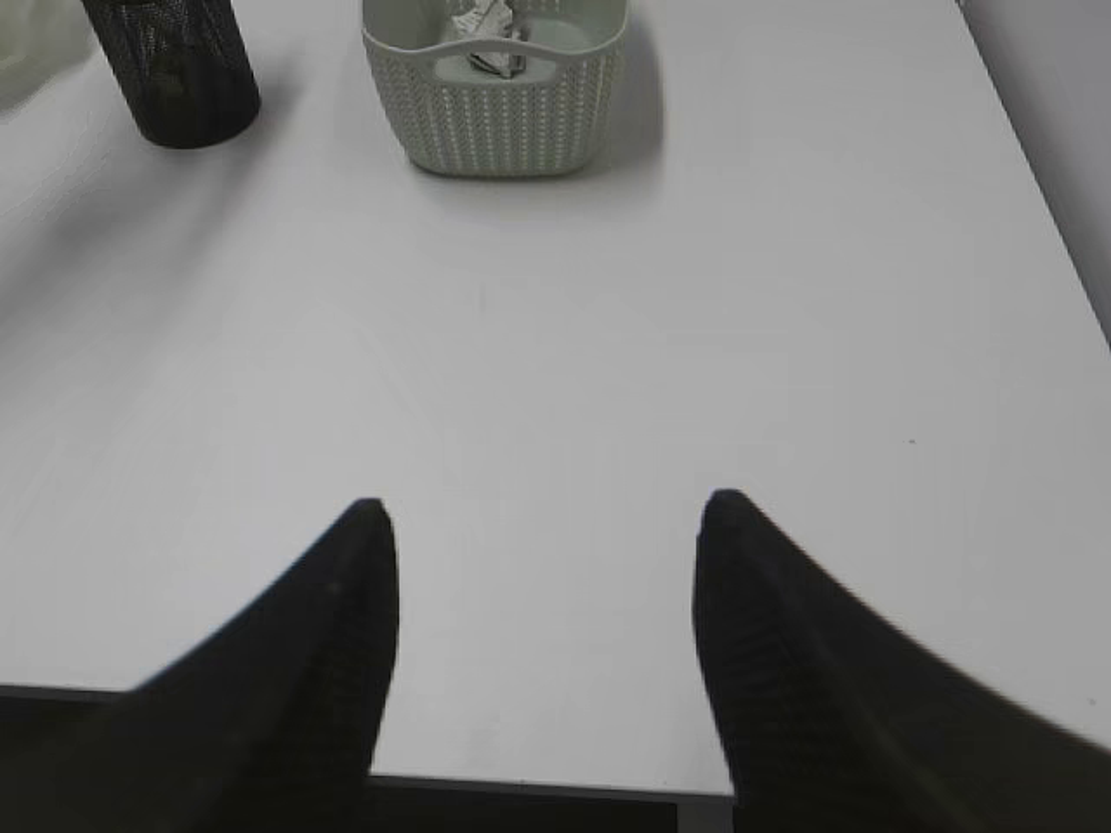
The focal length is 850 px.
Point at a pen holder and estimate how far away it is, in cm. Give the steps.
Location: (176, 52)
Opposite edges: (121, 83), (240, 35)
Span in the image = sqrt((240 - 121)^2 + (83 - 35)^2) = 128 px
Real span: about 7.4 cm
Depth = focal length * real span / span in the image = 850 * 7.4 / 128 = 49.1 cm
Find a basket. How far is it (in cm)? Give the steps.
Location: (460, 120)
Opposite edges: (377, 88), (611, 88)
Span in the image = 611 - 377 = 234 px
Real span: about 12.8 cm
Depth = focal length * real span / span in the image = 850 * 12.8 / 234 = 46.5 cm
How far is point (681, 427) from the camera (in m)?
0.40
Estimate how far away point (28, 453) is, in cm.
39.4
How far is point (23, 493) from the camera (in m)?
0.38
